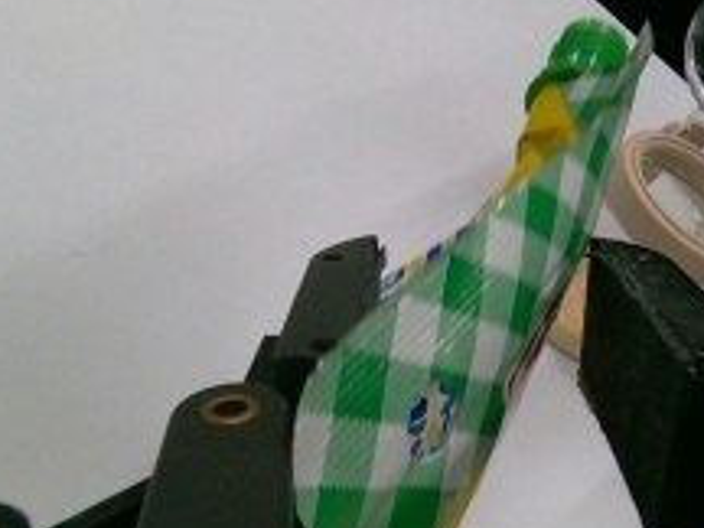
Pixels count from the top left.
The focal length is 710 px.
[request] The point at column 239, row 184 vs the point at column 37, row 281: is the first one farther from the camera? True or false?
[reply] True
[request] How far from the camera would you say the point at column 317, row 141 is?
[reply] 373 mm
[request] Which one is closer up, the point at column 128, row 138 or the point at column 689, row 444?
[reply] The point at column 689, row 444
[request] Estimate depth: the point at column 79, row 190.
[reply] 301 mm
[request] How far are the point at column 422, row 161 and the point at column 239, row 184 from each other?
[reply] 111 mm
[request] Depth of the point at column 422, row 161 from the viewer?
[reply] 395 mm
